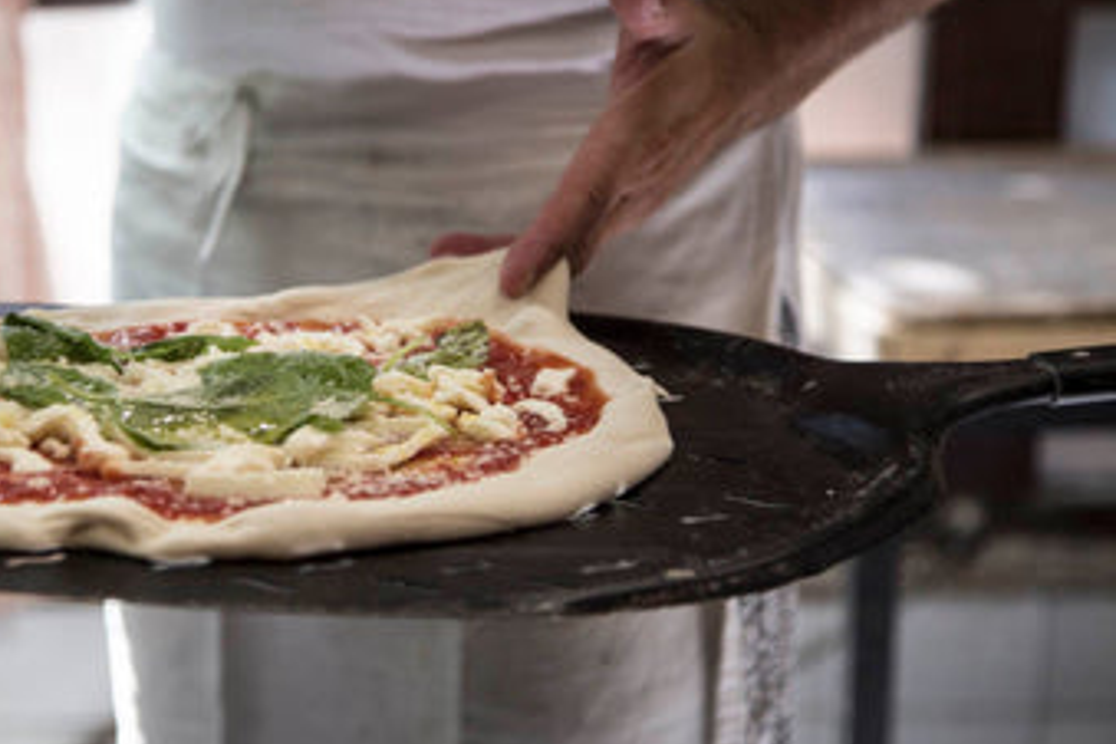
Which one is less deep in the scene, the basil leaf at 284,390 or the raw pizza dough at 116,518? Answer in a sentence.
Looking at the basil leaf at 284,390 and the raw pizza dough at 116,518, what sits nearer the lens is the raw pizza dough.
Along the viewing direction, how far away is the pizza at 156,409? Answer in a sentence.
The distance from the camera to the pizza at 156,409 is 35.5 inches.
